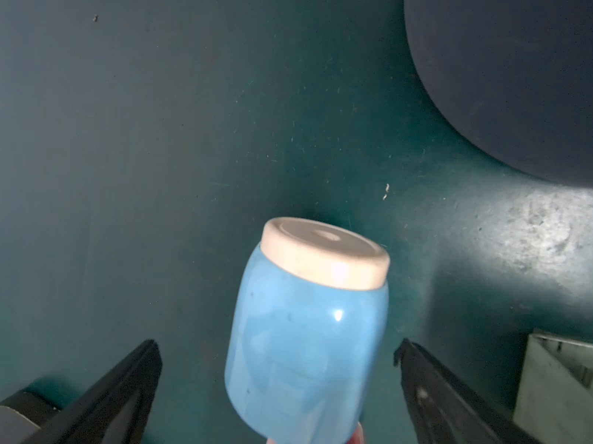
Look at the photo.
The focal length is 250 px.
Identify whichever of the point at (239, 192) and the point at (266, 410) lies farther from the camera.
The point at (239, 192)
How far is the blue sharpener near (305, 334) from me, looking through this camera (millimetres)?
82 mm
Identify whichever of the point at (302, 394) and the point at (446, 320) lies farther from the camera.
The point at (446, 320)
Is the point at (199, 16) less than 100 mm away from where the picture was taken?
No
